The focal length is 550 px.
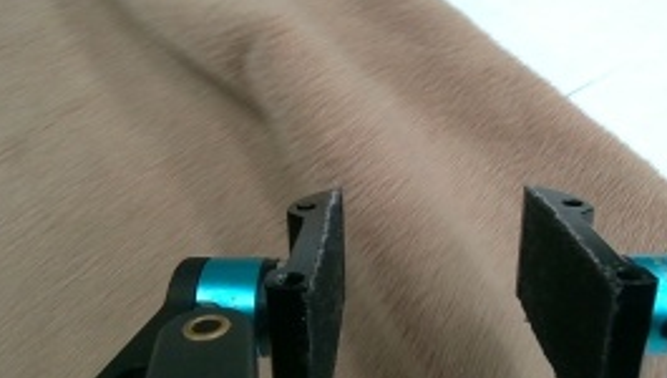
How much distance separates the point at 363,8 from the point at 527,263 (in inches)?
6.62

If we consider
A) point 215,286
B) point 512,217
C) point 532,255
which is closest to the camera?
point 215,286

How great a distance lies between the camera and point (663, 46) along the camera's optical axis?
219mm

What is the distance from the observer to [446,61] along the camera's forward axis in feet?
0.723

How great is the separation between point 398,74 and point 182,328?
6.73 inches

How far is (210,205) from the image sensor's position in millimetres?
201

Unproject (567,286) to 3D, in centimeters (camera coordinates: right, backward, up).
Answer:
(3.8, -8.5, -1.6)

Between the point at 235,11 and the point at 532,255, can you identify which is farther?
the point at 235,11

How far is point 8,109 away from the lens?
0.242 metres

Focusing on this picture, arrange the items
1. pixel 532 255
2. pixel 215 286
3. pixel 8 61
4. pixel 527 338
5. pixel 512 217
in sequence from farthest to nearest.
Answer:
pixel 8 61 → pixel 512 217 → pixel 527 338 → pixel 532 255 → pixel 215 286

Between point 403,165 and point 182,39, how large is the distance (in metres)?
0.111

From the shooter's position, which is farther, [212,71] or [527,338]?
[212,71]

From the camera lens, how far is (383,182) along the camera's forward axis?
0.178m

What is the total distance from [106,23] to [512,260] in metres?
0.216

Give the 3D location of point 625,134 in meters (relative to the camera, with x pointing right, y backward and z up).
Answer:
(0.109, -0.196, 0.020)

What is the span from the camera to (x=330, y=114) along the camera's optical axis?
19.6cm

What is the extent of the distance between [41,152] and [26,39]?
7.6 centimetres

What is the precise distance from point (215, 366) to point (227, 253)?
129 mm

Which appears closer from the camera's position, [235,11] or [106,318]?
[106,318]

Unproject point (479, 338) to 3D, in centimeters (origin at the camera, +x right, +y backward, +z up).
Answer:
(3.9, -14.3, -4.0)

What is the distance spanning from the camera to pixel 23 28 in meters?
0.274

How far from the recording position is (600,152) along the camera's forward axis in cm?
18.8

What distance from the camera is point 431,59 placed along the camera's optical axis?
0.732 feet
